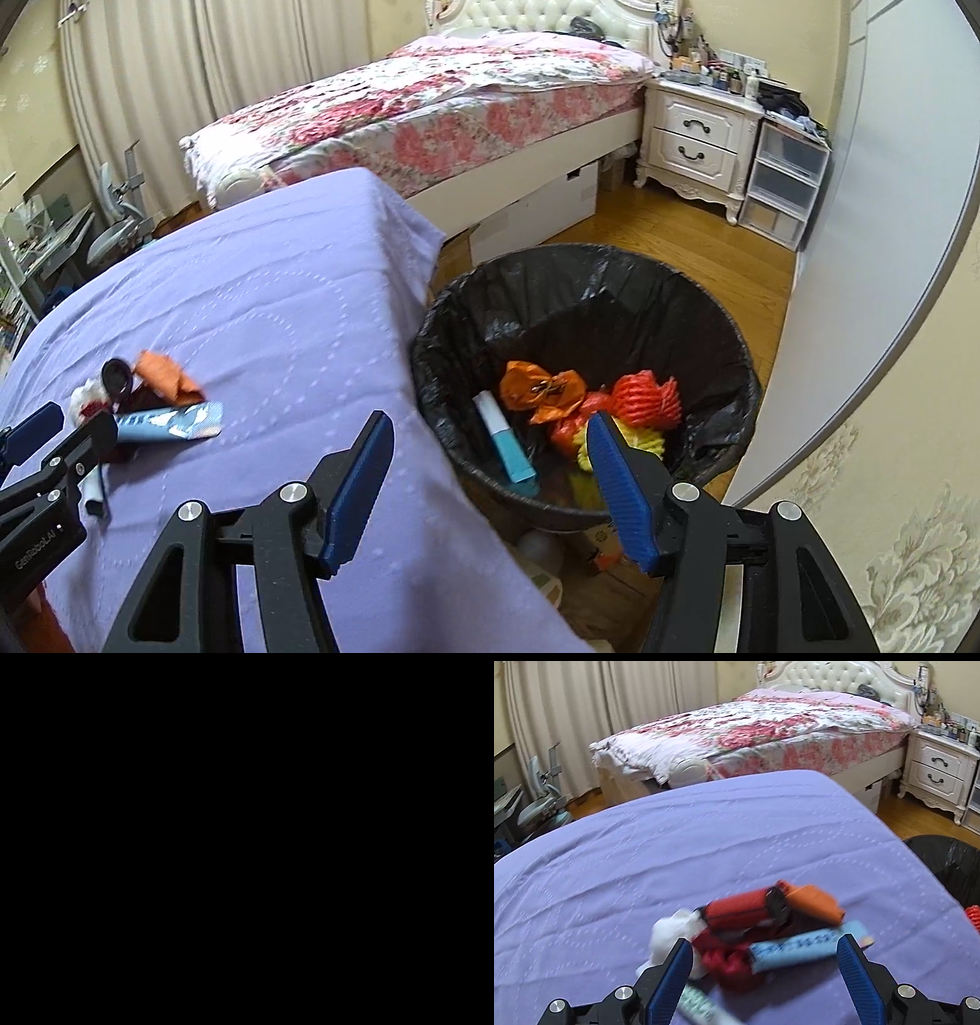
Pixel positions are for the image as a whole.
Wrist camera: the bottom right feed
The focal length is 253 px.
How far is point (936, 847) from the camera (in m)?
0.365
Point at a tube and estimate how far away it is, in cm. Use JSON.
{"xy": [720, 1021], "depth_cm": 11.8}
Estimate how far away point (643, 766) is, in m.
0.613
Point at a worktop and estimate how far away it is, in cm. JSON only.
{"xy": [637, 869], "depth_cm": 23.9}
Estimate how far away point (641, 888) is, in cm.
21.8
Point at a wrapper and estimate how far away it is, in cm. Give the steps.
Position in the image: (802, 949)
Edge pixels: (806, 932), (814, 961)
Span in pixels = √((814 - 806)² + (961 - 932)²) = 30 px
Actual span ≈ 1.8 cm
Distance = focal length · actual span / span in pixels = 253 · 1.8 / 30 = 15.2 cm
